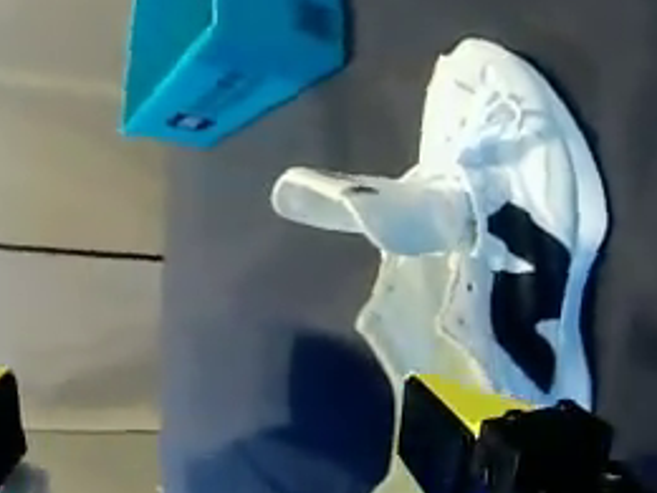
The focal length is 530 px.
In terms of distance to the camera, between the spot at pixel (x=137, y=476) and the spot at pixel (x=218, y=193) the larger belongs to the spot at pixel (x=137, y=476).
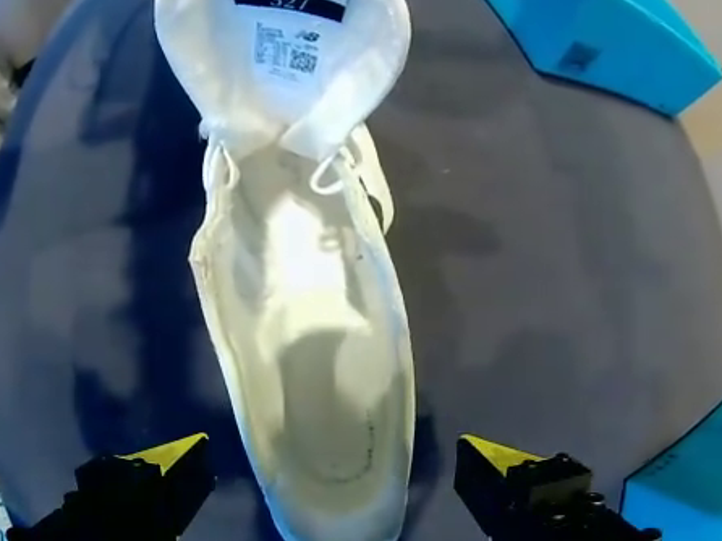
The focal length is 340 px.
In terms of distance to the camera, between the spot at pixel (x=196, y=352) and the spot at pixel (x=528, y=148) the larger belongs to the spot at pixel (x=528, y=148).
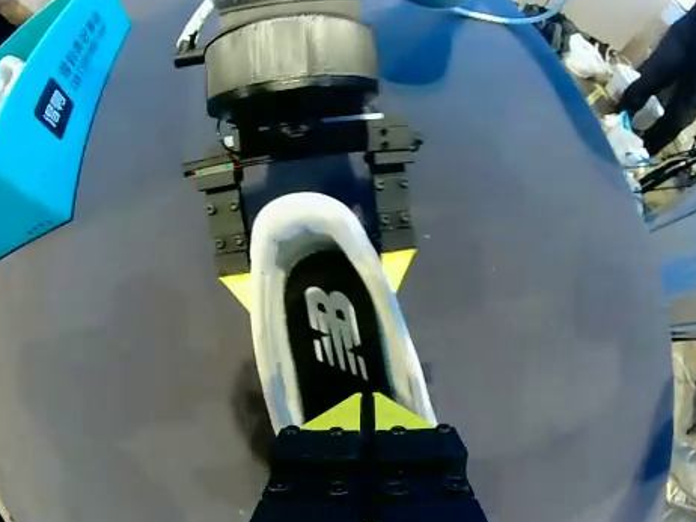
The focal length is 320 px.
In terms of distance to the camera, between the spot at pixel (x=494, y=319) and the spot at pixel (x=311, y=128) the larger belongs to the spot at pixel (x=494, y=319).
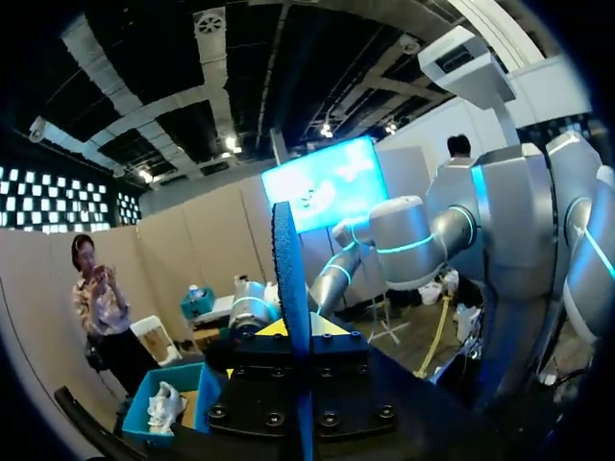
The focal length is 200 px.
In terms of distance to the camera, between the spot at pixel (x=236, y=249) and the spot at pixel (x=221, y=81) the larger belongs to the spot at pixel (x=221, y=81).
